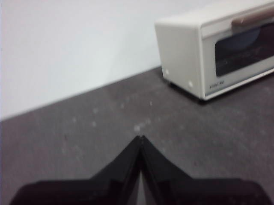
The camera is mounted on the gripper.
The distance between the lens and the blue bowl at pixel column 239, row 37 is 0.422 m.
Getting the TCP in line with the blue bowl at pixel column 239, row 37 takes 0.215 m right and 0.056 m up.
